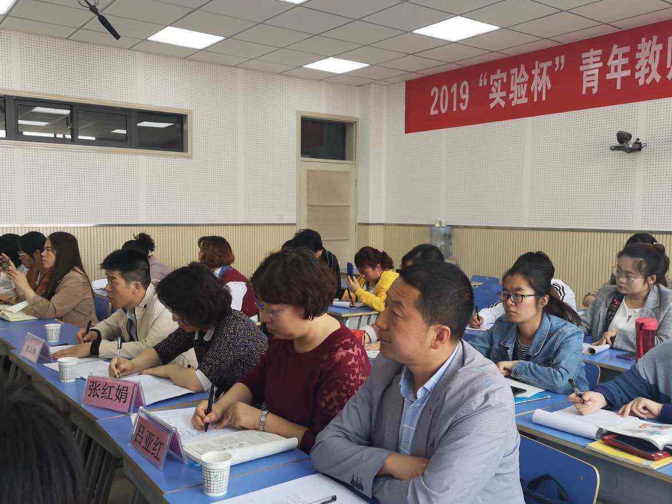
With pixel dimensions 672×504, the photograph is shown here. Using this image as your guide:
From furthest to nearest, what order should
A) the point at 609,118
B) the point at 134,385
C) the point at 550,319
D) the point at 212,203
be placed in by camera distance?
the point at 212,203 > the point at 609,118 > the point at 550,319 > the point at 134,385

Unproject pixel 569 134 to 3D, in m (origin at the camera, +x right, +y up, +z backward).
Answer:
(2.69, 1.35, -6.83)

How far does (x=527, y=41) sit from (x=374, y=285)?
3.33m

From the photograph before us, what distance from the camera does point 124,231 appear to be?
7.20 meters

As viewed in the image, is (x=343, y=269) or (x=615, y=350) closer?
(x=615, y=350)

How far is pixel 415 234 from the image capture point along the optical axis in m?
8.58

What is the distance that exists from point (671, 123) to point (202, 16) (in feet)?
15.9

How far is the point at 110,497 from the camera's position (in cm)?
319

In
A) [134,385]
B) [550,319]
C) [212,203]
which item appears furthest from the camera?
[212,203]

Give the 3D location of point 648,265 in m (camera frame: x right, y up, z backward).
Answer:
(1.94, -0.09, -3.68)

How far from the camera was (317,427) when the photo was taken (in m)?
1.99

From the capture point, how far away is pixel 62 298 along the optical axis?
427 cm

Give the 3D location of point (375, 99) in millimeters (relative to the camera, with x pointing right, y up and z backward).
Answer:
(599, 2302, -8894)

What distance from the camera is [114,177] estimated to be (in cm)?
712

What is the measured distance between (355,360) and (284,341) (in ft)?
1.10

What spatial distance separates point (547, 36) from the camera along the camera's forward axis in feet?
21.3

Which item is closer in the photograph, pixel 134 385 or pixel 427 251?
pixel 134 385

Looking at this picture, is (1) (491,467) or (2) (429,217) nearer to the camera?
(1) (491,467)

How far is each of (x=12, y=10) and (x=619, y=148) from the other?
20.6ft

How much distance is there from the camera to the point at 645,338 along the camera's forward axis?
306cm

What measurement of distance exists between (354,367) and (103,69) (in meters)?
6.18

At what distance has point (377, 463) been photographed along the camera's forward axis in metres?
1.54

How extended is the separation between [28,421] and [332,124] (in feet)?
28.5
